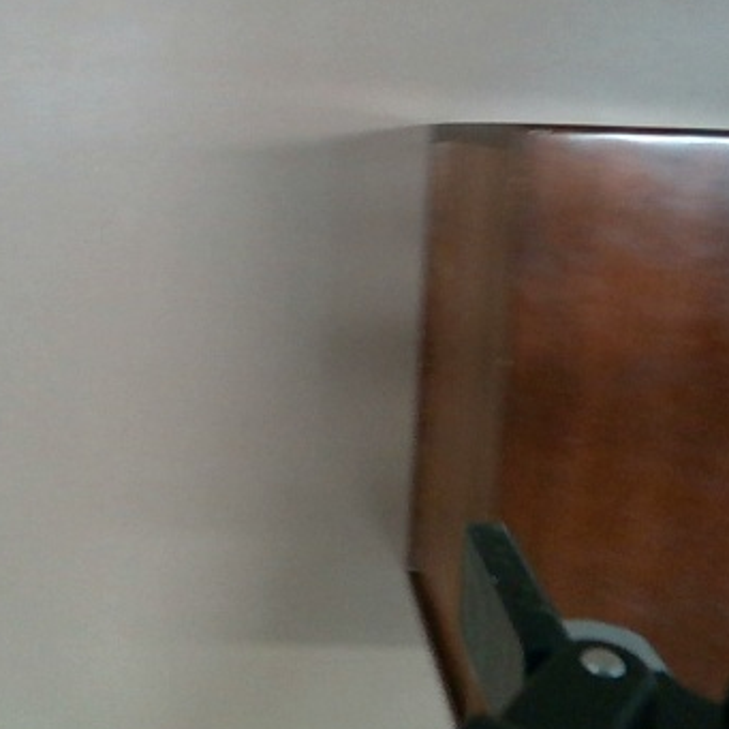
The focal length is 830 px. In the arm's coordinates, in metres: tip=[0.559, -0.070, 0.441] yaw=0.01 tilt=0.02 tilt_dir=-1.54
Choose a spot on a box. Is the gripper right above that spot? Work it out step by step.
Box: at (691, 415)
Spot straight below the gripper: (256, 269)
Offset right in the picture ≈ 0.217 m
Offset up in the picture ≈ -0.049 m
Picture right, in the arm's axes = (cos(yaw), sin(yaw)) = (cos(0.01), sin(0.01)) = (1.000, 0.010)
Picture up, in the arm's axes = (-sin(yaw), cos(yaw)) = (-0.010, 1.000)
Move = offset right × picture right + offset up × picture up = 0.217 × (1.000, 0.010) + (-0.049) × (-0.010, 1.000) = (0.217, -0.047) m
New position = tip + move = (0.559, -0.070) + (0.217, -0.047) = (0.776, -0.117) m
Length of the move = √(0.217² + (-0.047)²) = 0.222 m
Lined up (within 0.02 m)? 0.222 ≥ 0.02, so no
